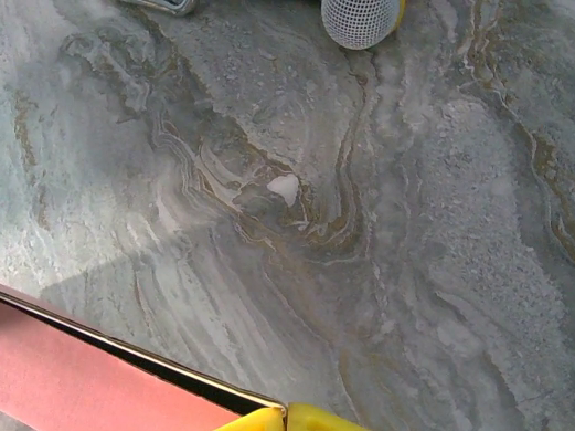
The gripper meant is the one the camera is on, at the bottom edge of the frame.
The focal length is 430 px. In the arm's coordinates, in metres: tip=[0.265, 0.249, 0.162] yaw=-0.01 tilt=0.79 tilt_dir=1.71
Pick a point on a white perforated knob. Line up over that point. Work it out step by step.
White perforated knob: at (361, 17)
Going straight down, the gripper lands at: (323, 421)
Offset right in the picture ≈ 0.036 m
Offset up in the picture ≈ 0.224 m
Picture right, in the arm's axes = (cos(yaw), sin(yaw)) = (cos(-0.01), sin(-0.01)) = (1.000, -0.010)
Picture up, in the arm's axes = (-sin(yaw), cos(yaw)) = (0.010, 1.000)
Move = offset right × picture right + offset up × picture up = 0.036 × (1.000, -0.010) + 0.224 × (0.010, 1.000) = (0.038, 0.224) m
Goal = tip + move = (0.265, 0.249) + (0.038, 0.224) = (0.303, 0.473) m
Distance to move = √(0.038² + 0.224²) = 0.227 m
Lined up to begin with (within 0.02 m)? 0.227 ≥ 0.02, so no
